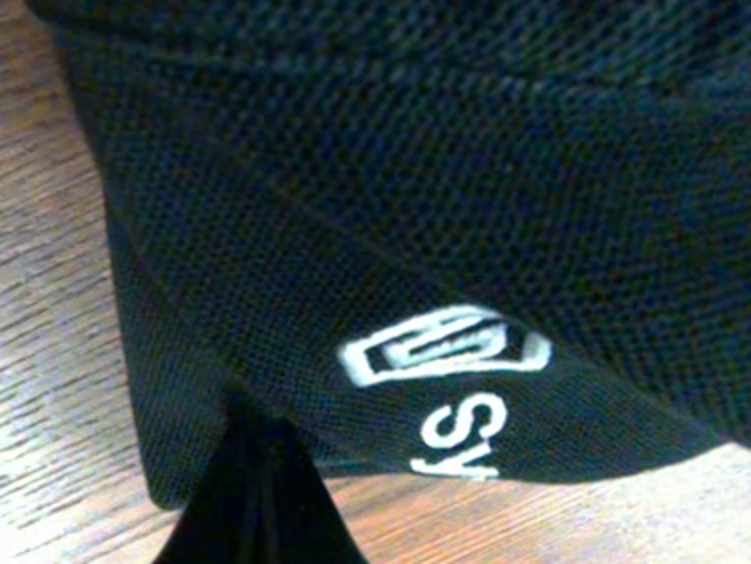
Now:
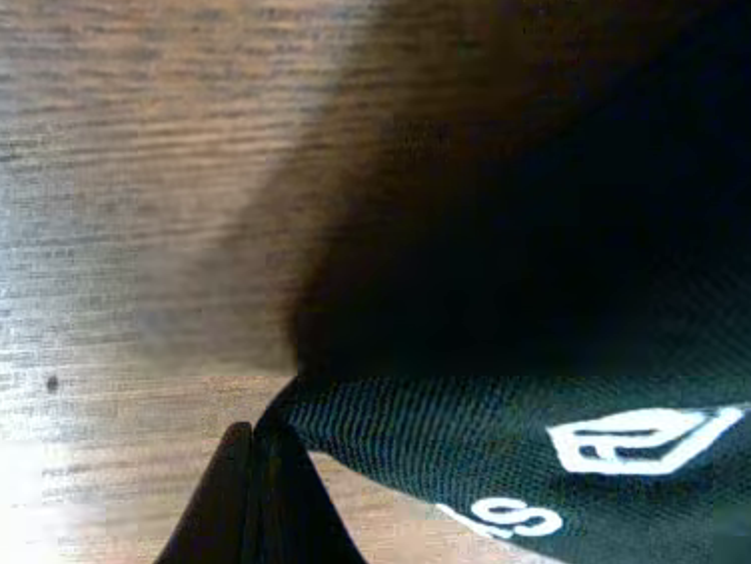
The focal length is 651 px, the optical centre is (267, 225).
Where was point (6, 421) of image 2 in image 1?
out of view
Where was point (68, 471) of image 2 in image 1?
out of view
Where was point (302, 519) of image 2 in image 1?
on the gripper
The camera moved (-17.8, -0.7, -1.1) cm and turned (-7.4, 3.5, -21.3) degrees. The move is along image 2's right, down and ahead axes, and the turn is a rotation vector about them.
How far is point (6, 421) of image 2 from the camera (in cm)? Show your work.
In image 1: out of view, so can't triangulate
Depth by eye: about 10.8 cm
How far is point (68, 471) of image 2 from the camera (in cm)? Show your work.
In image 1: out of view, so can't triangulate
Depth by eye: about 11.9 cm
